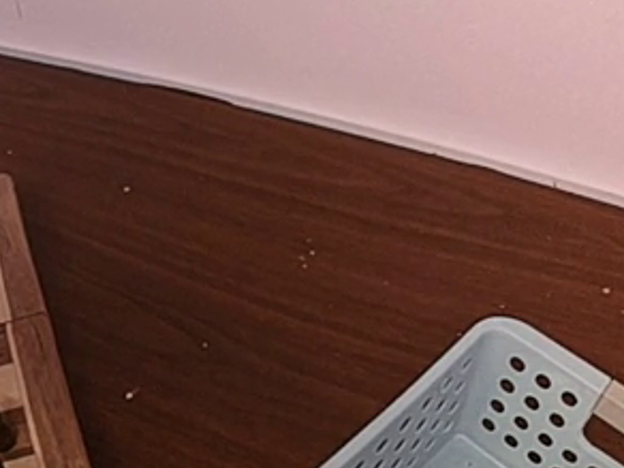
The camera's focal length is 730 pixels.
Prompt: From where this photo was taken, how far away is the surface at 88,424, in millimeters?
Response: I'd say 360 mm.

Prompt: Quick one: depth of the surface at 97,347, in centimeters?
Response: Approximately 39.9 cm.

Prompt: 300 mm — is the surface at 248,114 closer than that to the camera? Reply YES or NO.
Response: NO

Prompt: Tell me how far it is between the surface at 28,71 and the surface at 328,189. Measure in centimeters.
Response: I get 31.7 cm.

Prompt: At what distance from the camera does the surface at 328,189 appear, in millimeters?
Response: Roughly 520 mm from the viewpoint.

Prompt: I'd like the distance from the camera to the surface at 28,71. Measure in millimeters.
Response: Around 627 mm.

